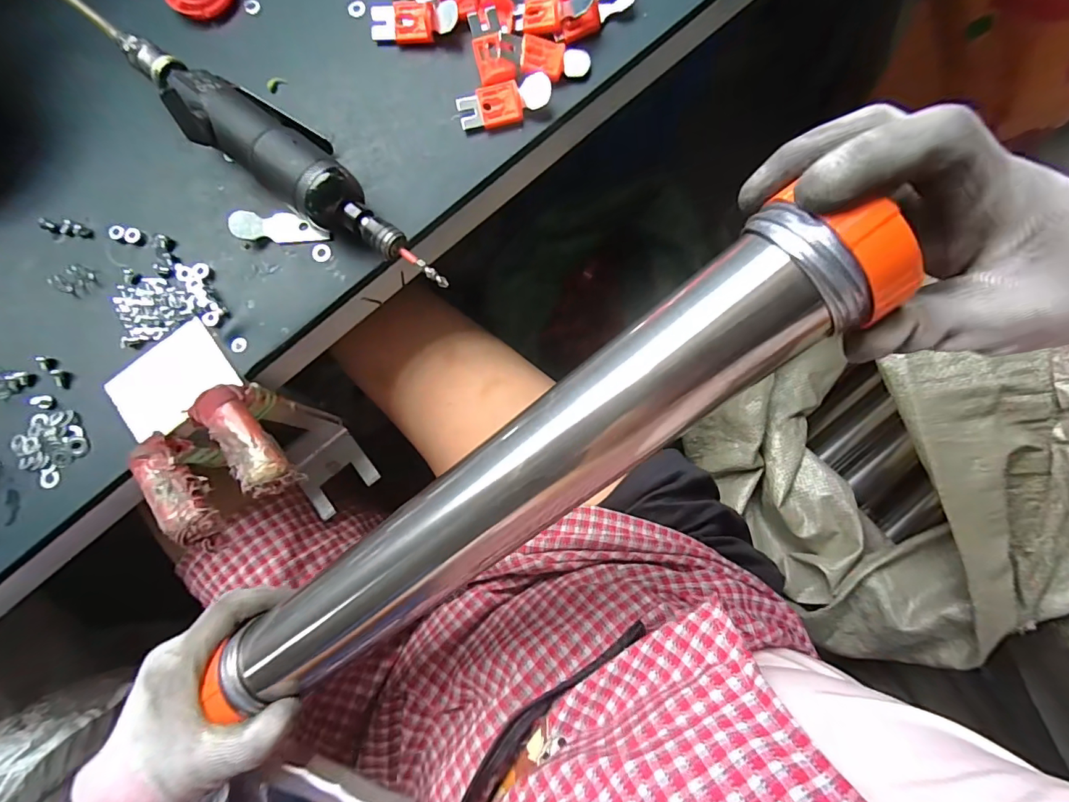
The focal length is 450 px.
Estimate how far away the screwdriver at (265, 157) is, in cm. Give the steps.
Opposite edges: (129, 60), (445, 278)
True size across the line of sight ≈ 24.5 cm
Size in the image = √((445 - 129)² + (278 - 60)²) = 384 px
Depth = focal length · true size / size in the image = 450 · 24.5 / 384 = 28.7 cm
